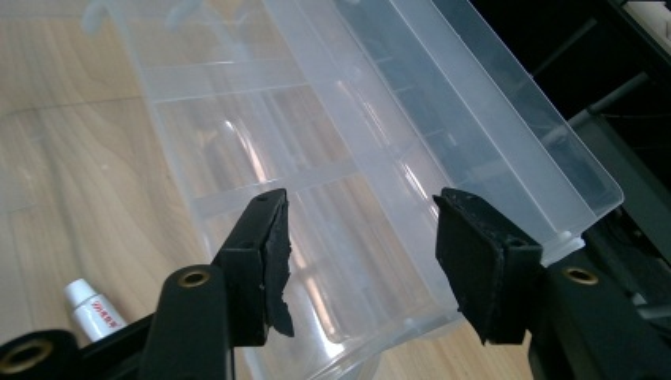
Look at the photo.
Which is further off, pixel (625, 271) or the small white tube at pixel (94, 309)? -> pixel (625, 271)
